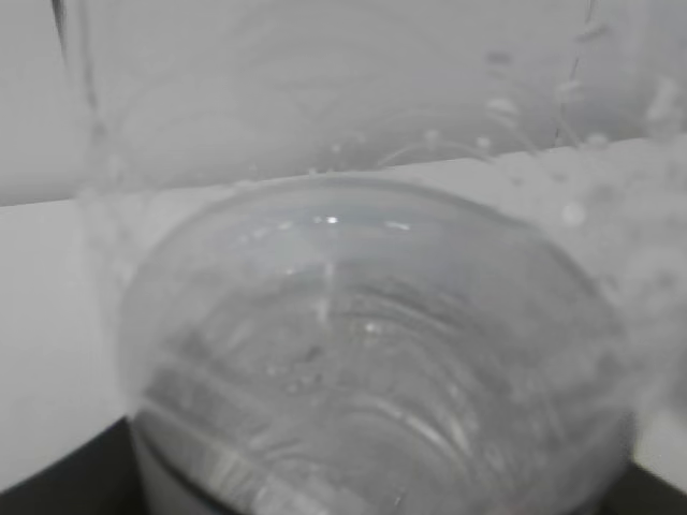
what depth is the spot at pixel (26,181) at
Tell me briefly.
The depth is 25.7 cm.
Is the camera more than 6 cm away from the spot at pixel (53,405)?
yes
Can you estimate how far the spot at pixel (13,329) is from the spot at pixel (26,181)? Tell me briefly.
Somewhere around 12.2 cm.
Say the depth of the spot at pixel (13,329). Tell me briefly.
Around 16.3 cm.
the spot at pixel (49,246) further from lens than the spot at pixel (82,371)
yes
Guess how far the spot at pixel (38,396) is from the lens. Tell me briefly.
About 14.4 cm.
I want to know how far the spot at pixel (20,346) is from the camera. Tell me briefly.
Looks like 15.8 cm.
